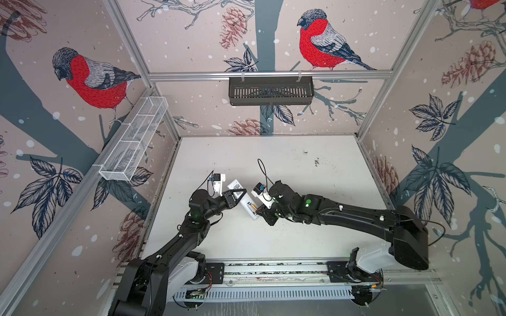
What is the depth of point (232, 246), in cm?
83.8
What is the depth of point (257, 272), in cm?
76.3
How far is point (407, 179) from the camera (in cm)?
86.9
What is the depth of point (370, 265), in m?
0.590
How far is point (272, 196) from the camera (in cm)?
60.3
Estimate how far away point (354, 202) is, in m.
0.942
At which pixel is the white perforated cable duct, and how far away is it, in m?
(268, 292), 0.712 m
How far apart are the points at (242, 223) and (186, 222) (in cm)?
30.2
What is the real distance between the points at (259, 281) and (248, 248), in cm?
12.8
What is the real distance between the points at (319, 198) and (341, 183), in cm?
52.0
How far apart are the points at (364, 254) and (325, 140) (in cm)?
74.7
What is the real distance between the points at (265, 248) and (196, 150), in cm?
69.7
